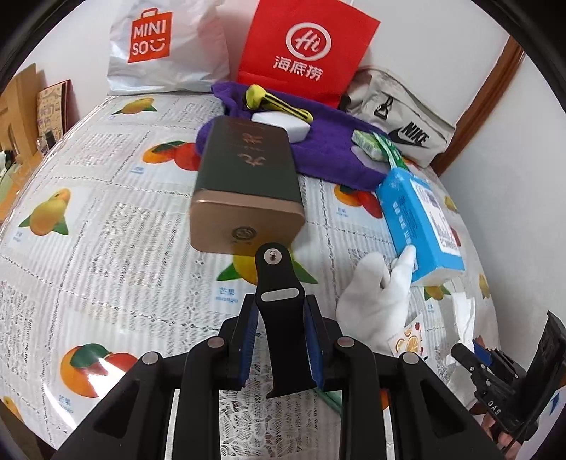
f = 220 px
the point at 283,219 depth value ... 14.9 cm
the point at 118,241 observed depth ... 15.0 cm
dark green tin in frame ... 1
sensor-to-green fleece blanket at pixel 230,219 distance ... not found
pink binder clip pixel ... no pink binder clip in view
